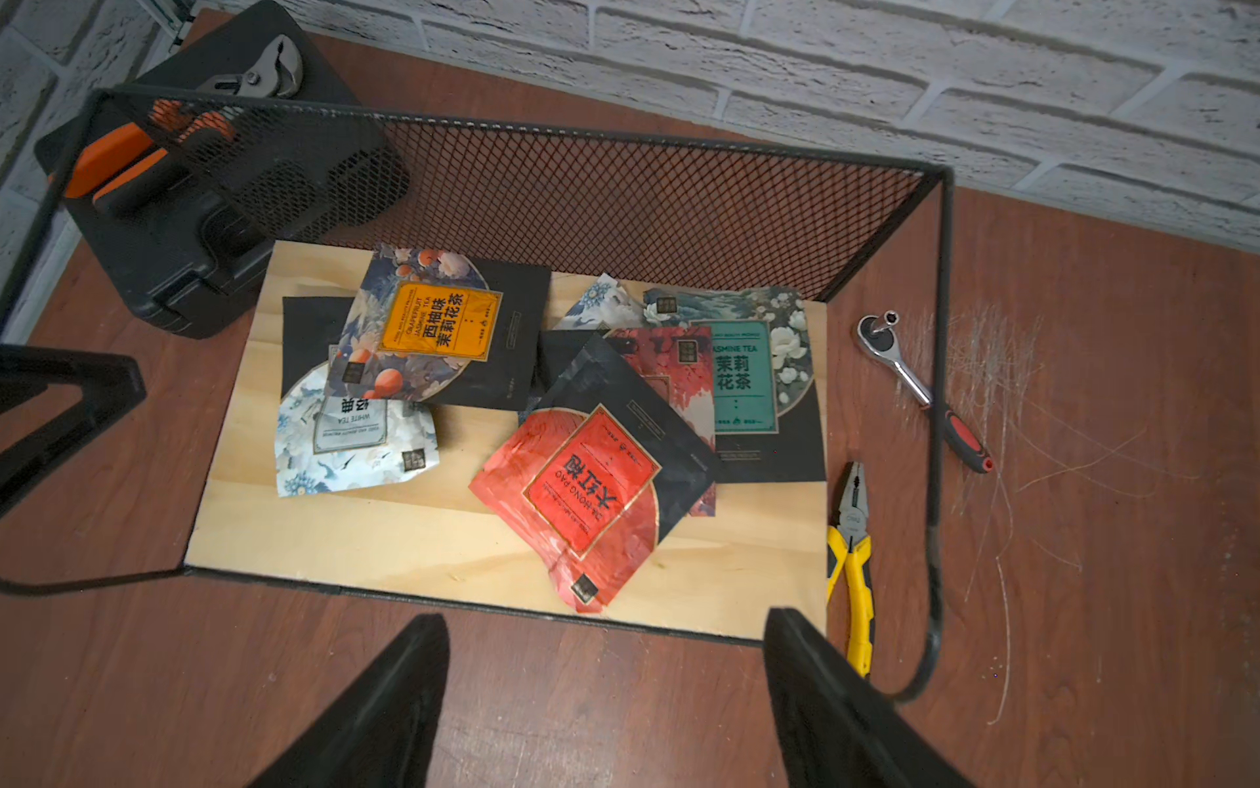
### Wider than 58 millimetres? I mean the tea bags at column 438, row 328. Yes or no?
Yes

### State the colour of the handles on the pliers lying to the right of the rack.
The pliers' handles are yellow and black.

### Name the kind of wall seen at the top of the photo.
A whitish brick wall

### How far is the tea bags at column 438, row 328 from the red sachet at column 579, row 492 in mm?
~102 millimetres

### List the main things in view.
Tea packets, a mesh-sided rack, pliers, a ratchet, a tool case

